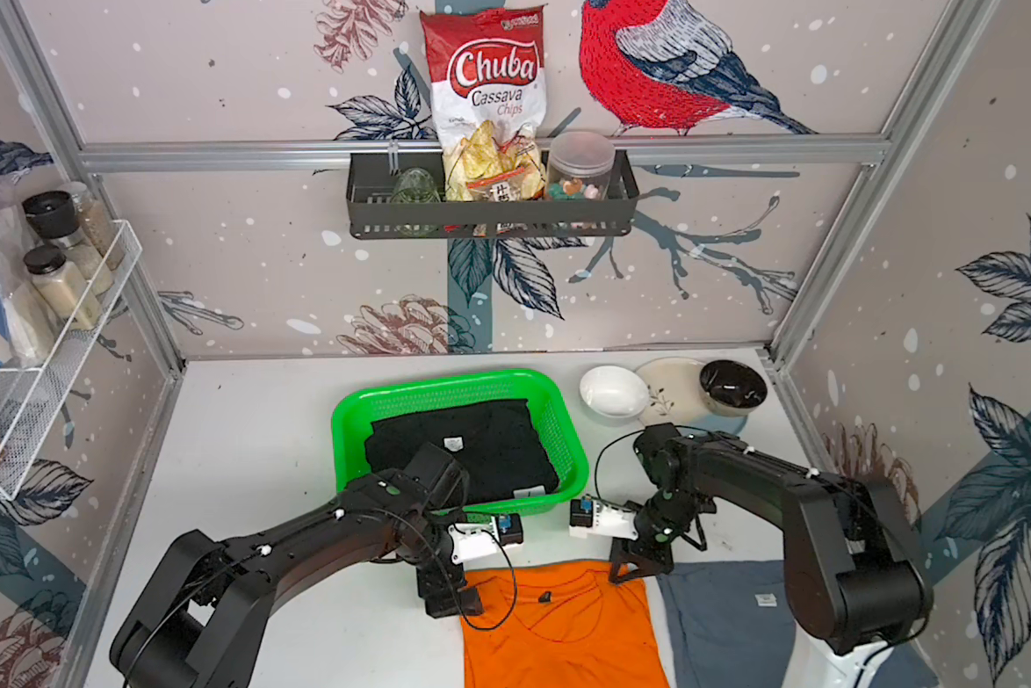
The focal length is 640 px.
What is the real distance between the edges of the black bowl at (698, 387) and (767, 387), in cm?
12.3
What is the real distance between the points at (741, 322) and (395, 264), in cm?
68.5
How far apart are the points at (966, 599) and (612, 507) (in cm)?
47.6
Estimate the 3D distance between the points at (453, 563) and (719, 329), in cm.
80.2
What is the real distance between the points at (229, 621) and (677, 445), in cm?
53.1
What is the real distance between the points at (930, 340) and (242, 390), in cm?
111.7
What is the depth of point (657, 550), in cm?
85.5
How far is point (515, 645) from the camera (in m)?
0.865
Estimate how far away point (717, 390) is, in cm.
112.2
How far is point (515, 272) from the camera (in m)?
1.178
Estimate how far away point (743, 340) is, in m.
1.276
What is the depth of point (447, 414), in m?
1.074
